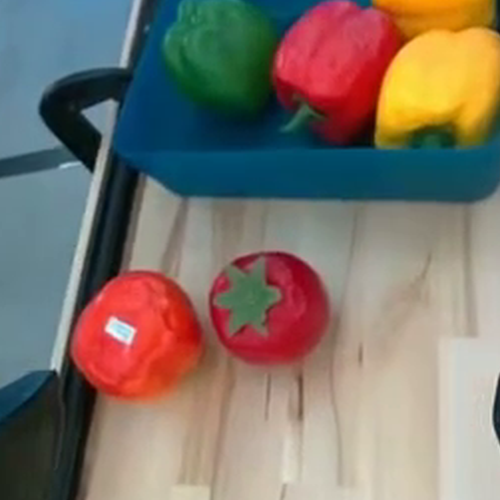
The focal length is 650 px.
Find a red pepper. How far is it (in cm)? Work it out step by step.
Position in the image: (339, 46)
Edge pixels: (310, 124), (354, 5)
Size in pixels = √((354 - 310)² + (124 - 5)²) = 127 px
Real size ≈ 7.8 cm
Depth = focal length · real size / size in pixels = 650 · 7.8 / 127 = 39.9 cm
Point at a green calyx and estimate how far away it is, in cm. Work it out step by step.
Position in the image: (250, 295)
Edge pixels: (233, 266), (264, 333)
Size in pixels = √((264 - 233)² + (333 - 266)²) = 74 px
Real size ≈ 4.2 cm
Depth = focal length · real size / size in pixels = 650 · 4.2 / 74 = 36.9 cm
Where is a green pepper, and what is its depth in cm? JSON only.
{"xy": [220, 36], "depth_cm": 42.8}
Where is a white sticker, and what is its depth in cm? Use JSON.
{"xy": [118, 327], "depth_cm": 38.3}
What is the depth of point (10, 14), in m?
2.23
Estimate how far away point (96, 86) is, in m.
0.52
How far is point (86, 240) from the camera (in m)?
0.49
